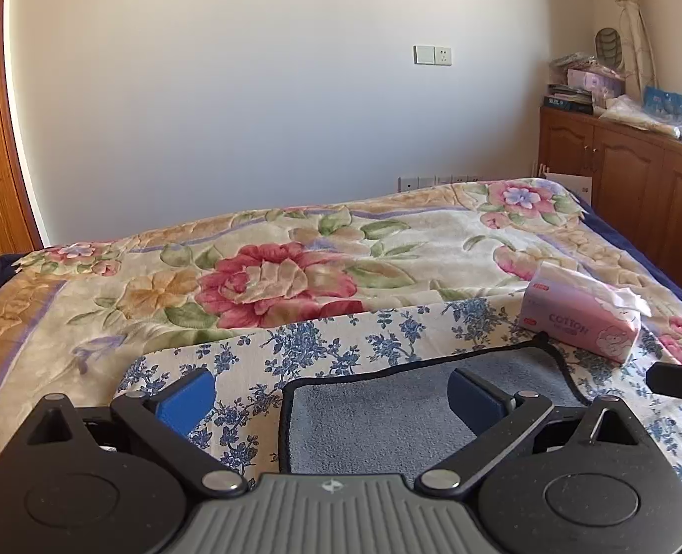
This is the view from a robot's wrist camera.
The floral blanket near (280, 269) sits 64.1 centimeters from the camera.
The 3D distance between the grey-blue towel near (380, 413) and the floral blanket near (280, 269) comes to 37.6 centimeters.
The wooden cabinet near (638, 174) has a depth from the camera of 100.3 centimeters.
